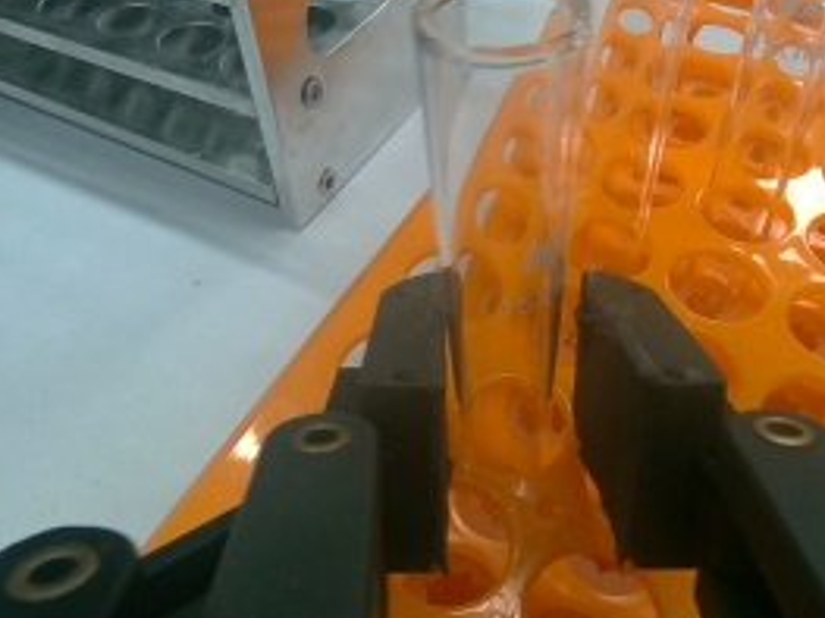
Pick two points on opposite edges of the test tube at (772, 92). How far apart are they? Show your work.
Physical size ≈ 1.9 cm
Opposite edges: (735, 81), (814, 105)
Apparent size = √((814 − 735)² + (105 − 81)²) = 83 px
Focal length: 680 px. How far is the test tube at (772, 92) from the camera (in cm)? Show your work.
Depth = focal length × physical size / apparent size = 680 × 1.9 / 83 = 15.6 cm
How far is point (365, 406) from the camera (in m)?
0.07
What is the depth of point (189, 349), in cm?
18.1
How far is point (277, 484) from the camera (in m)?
0.06
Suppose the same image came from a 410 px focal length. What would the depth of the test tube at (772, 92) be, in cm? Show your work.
Depth = focal length × physical size / apparent size = 410 × 1.9 / 83 = 9.4 cm
